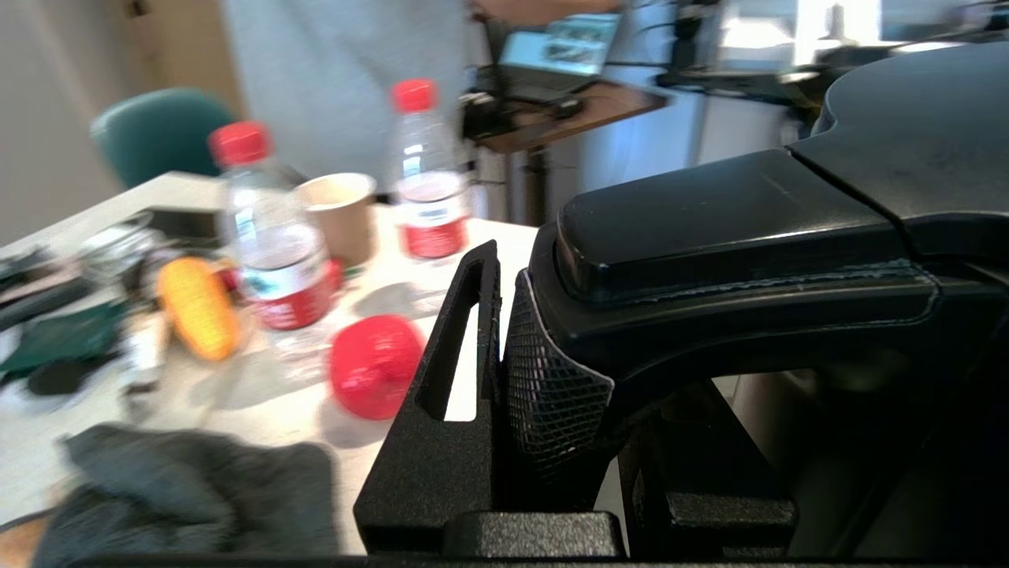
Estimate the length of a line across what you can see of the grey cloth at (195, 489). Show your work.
True size ≈ 16.3 cm
Opposite edges: (65, 496), (336, 483)
Size in the image = √((336 − 65)² + (496 − 483)²) = 271 px
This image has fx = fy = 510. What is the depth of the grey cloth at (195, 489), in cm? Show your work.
Distance = focal length × true size ÷ size in the image = 510 × 16.3 ÷ 271 = 30.7 cm
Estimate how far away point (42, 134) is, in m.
1.547
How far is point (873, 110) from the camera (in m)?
0.088
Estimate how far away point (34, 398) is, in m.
0.428
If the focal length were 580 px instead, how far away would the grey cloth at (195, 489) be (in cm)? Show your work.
Distance = focal length × true size ÷ size in the image = 580 × 16.3 ÷ 271 = 34.9 cm
